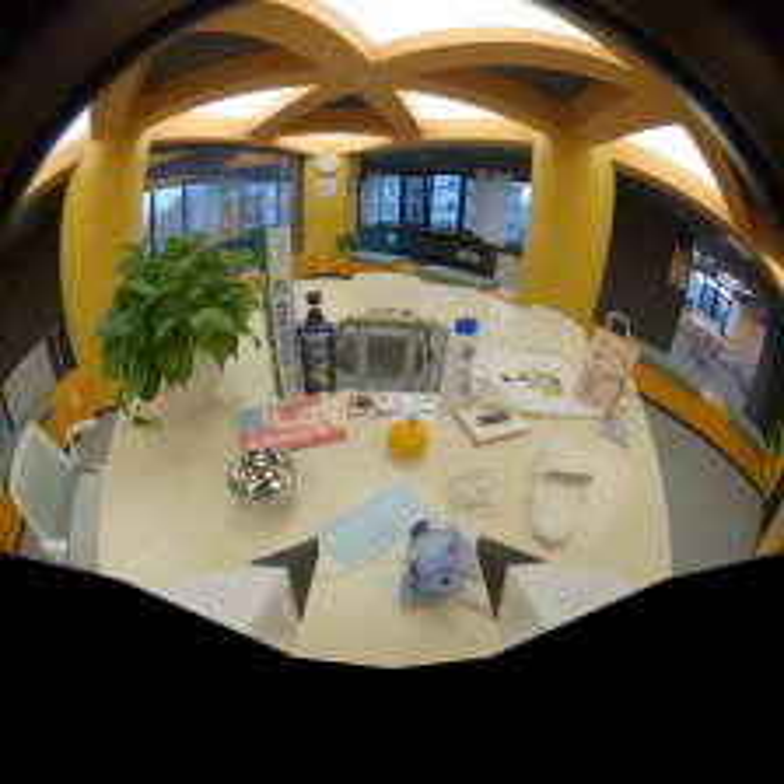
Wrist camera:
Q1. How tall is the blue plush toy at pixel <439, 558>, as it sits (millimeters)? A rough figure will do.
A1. 69 millimetres

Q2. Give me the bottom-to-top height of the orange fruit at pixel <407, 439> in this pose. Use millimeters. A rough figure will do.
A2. 65 millimetres

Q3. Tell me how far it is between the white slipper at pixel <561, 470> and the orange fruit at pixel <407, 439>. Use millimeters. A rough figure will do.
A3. 283 millimetres

